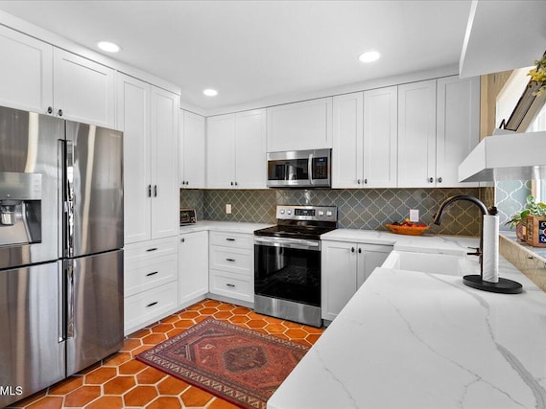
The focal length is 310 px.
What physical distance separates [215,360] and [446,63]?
3008mm

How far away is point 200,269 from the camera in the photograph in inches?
136

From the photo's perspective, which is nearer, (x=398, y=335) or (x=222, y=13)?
(x=398, y=335)

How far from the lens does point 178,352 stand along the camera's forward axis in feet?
7.91

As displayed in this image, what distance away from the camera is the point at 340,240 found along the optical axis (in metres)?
2.85

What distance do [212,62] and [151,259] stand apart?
5.92 feet

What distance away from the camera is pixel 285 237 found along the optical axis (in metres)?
3.10

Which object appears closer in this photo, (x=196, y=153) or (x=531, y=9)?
(x=531, y=9)

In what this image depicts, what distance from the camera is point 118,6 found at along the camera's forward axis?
1773 mm

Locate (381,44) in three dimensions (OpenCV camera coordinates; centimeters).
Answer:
(78, -116, 228)

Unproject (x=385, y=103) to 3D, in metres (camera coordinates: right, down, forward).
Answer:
(1.04, -0.94, 2.94)

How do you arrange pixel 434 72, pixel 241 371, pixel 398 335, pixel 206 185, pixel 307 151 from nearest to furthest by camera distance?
pixel 398 335 < pixel 241 371 < pixel 434 72 < pixel 307 151 < pixel 206 185

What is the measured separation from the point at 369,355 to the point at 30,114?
218 centimetres

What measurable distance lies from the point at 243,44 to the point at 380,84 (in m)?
1.40

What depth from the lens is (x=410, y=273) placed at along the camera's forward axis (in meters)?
1.41

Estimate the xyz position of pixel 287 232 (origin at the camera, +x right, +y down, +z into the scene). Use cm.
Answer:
(14, 28, 317)

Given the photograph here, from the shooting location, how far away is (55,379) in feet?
6.33

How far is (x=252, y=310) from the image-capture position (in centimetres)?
334

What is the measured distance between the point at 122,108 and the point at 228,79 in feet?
3.26

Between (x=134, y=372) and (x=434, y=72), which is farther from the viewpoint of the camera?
(x=434, y=72)

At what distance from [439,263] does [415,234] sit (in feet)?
2.84

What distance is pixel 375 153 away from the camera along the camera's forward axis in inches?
118

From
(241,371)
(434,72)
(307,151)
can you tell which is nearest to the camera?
(241,371)
